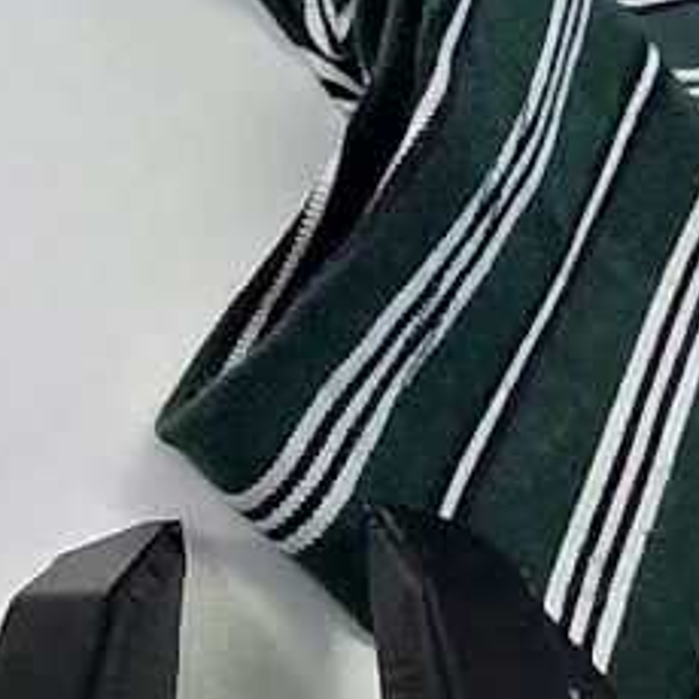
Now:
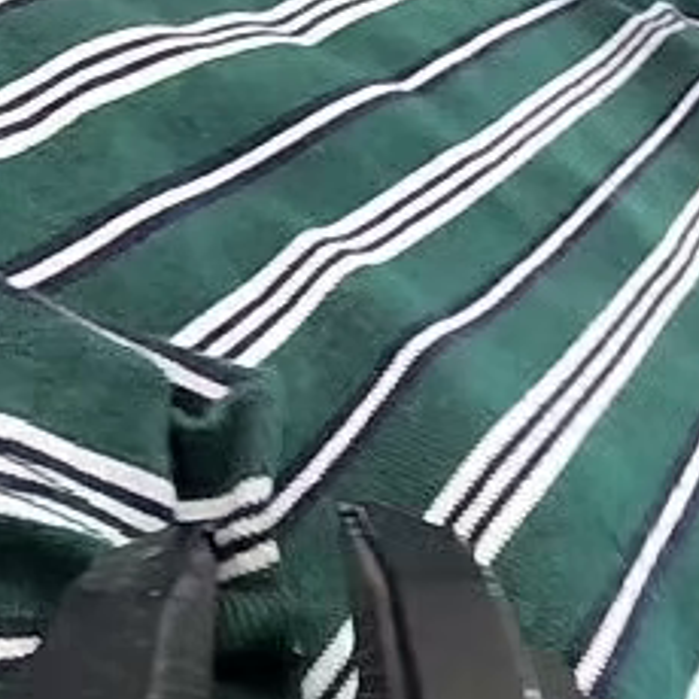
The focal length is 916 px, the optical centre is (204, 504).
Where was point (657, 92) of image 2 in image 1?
out of view
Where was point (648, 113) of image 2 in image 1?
out of view
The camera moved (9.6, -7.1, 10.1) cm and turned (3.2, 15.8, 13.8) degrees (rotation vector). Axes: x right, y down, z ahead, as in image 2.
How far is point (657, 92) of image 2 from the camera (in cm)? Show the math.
Match in image 1: out of view, so can't triangulate
Estimated depth ≈ 21.8 cm
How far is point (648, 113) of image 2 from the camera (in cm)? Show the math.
Match in image 1: out of view, so can't triangulate
Estimated depth ≈ 21.3 cm
